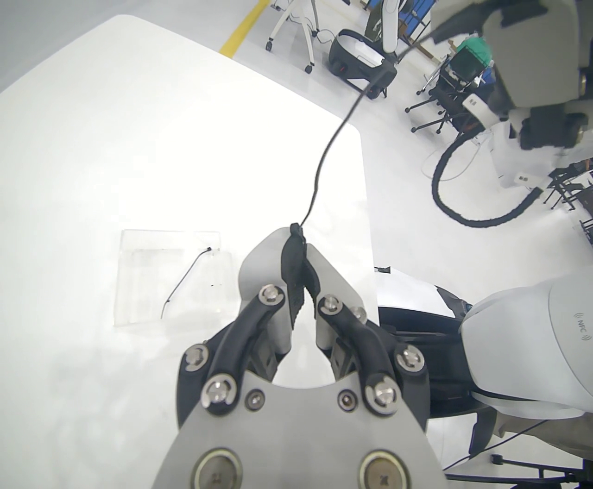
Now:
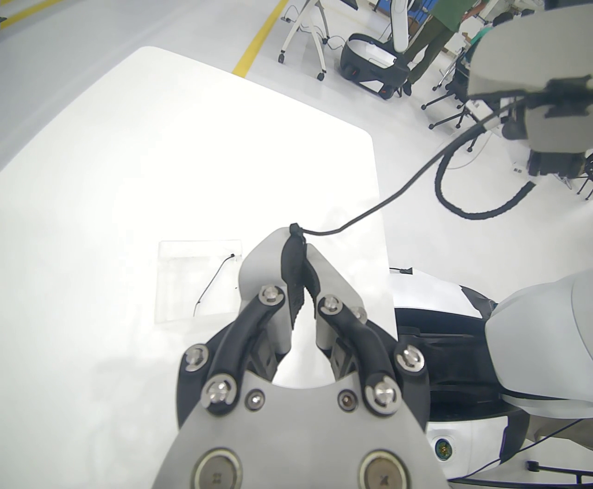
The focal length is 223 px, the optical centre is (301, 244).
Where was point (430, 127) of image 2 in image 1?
[412, 130]
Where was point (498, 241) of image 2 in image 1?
[470, 244]
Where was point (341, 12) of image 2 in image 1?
[332, 7]
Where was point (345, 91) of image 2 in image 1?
[332, 87]
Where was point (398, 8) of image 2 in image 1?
[389, 8]
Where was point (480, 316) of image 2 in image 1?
[453, 315]
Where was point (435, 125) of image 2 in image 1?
[417, 128]
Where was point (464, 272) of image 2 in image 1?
[435, 272]
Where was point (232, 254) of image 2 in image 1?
[209, 248]
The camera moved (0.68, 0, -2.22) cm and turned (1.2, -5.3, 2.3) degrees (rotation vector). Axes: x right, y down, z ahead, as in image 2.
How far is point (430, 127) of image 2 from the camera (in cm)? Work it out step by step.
Same point in image 1: (412, 130)
Lens distortion: small
Without the rotation = (412, 130) rotated by (-1.2, 5.3, -2.3) degrees = (433, 125)
Parallax in x = 433 − 430 = 3 px, too small to triangulate
Depth by eye ≈ 231.4 cm
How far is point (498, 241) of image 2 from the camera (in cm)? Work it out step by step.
Same point in image 1: (470, 244)
Lens distortion: too large to triangulate
Depth by eye ≈ 187.3 cm
